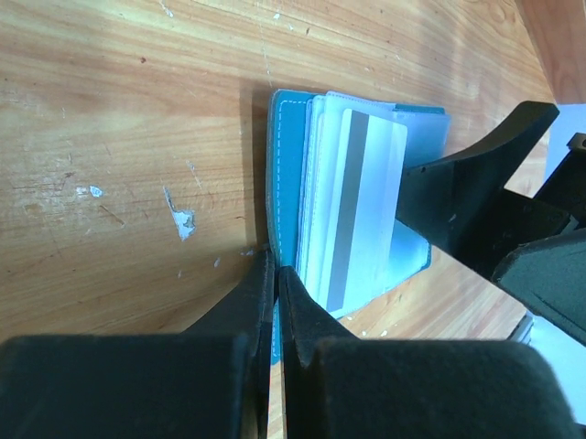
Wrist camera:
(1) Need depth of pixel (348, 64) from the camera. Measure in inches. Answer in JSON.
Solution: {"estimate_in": 7.0}
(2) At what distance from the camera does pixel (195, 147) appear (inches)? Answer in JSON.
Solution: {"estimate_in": 4.8}
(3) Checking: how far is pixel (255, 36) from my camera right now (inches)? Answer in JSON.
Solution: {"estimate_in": 5.3}
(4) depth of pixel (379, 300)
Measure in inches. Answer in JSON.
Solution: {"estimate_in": 9.1}
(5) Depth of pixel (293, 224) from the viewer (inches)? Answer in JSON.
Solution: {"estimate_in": 5.9}
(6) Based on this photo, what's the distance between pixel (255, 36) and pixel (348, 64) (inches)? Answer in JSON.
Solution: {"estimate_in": 2.3}
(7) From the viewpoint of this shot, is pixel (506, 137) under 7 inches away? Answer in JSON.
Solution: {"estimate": false}
